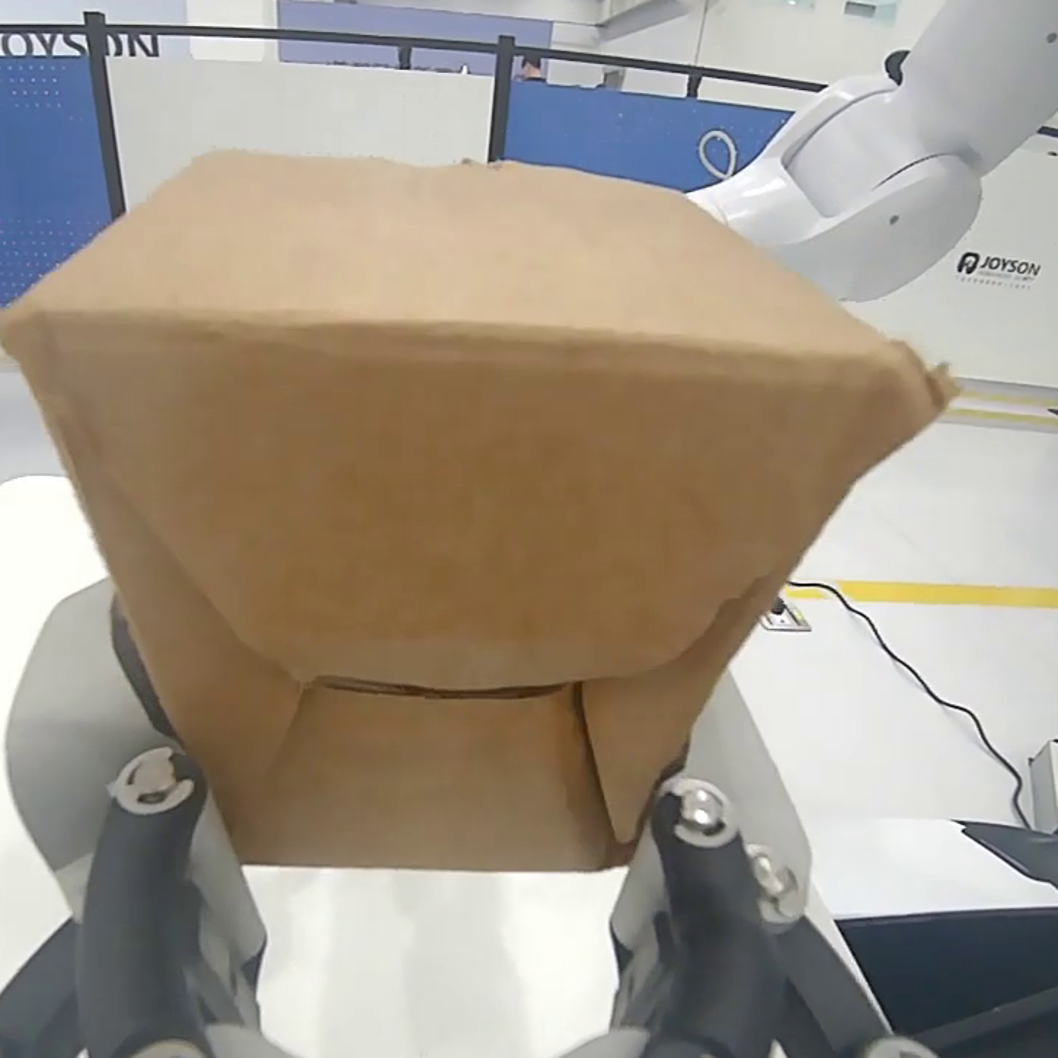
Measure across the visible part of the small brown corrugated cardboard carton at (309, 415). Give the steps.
True size ≈ 7.8 cm
Edges: (79, 253), (706, 695)
Size in the image = √((706 - 79)² + (695 - 253)²) = 767 px
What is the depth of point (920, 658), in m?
1.596
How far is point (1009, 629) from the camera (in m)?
1.717
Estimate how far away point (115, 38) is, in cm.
245.5
